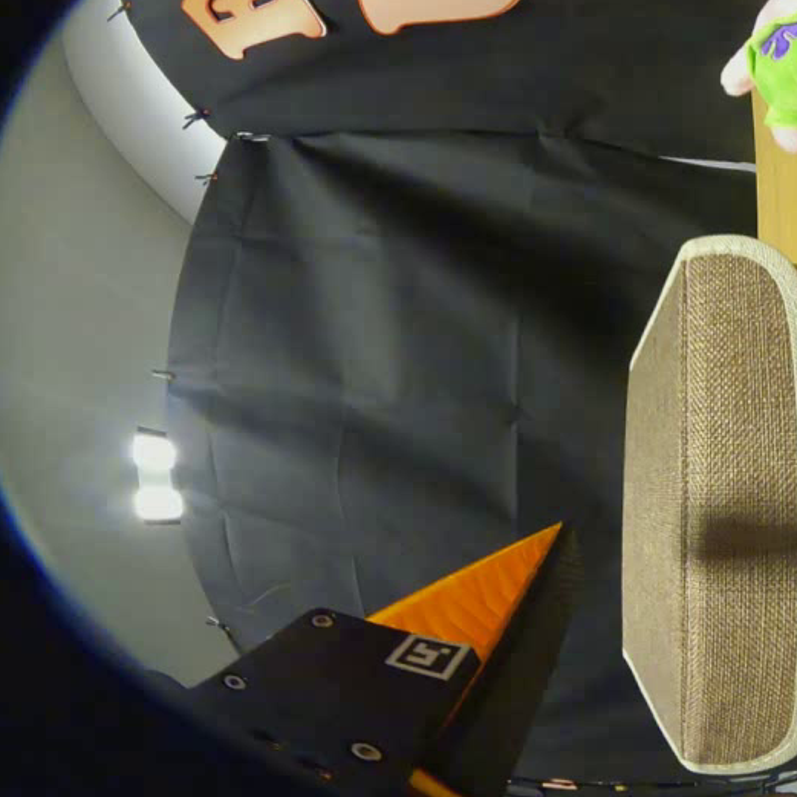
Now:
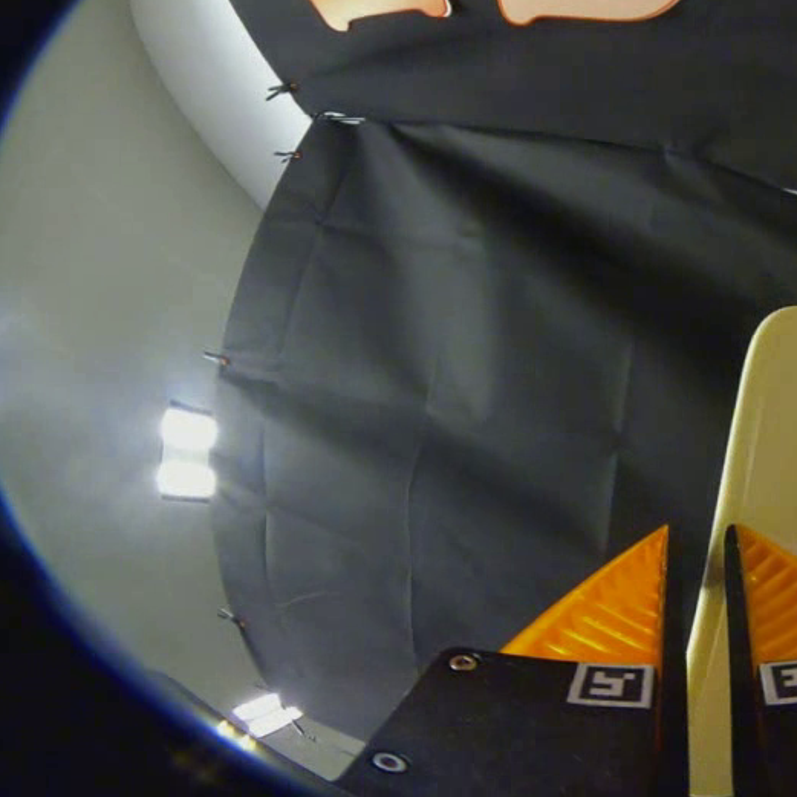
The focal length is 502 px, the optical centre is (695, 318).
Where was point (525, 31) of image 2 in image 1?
[395, 39]
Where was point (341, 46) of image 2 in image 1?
[241, 73]
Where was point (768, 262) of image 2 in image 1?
[648, 228]
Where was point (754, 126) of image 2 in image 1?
[619, 100]
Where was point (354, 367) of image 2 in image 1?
[280, 368]
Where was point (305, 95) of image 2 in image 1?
[217, 120]
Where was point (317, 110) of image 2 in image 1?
[230, 132]
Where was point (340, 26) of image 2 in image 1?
[236, 55]
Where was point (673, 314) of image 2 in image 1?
[554, 287]
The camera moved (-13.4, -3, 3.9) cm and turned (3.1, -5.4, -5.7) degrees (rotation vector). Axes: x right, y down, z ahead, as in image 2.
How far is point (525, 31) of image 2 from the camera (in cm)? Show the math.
Match in image 1: (395, 39)
Lens distortion: too large to triangulate
Depth by eye: about 70.5 cm
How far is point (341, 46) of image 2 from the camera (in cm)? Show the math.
Match in image 1: (241, 73)
Lens distortion: too large to triangulate
Depth by eye: about 69.9 cm
